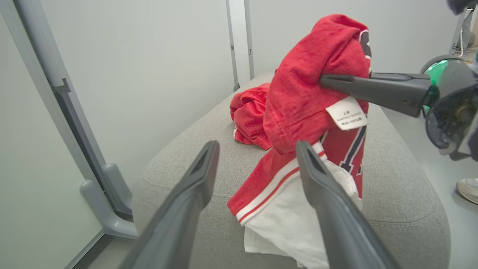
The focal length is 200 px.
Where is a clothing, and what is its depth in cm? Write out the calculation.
Location: (330, 52)
Edge pixels: (262, 125), (361, 158)
Span in pixels = √((361 − 262)² + (158 − 125)²) = 104 px
True span ≈ 9.4 cm
Distance from the camera = focal length × true span ÷ span in pixels = 200 × 9.4 ÷ 104 = 18.1 cm
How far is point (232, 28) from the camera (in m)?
1.347
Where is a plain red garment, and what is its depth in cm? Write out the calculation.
Location: (248, 103)
Edge pixels: (249, 89), (251, 143)
Span in pixels = √((251 − 249)² + (143 − 89)²) = 54 px
True span ≈ 10.6 cm
Distance from the camera = focal length × true span ÷ span in pixels = 200 × 10.6 ÷ 54 = 39.3 cm
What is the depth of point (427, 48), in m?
1.076
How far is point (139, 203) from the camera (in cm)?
36.9
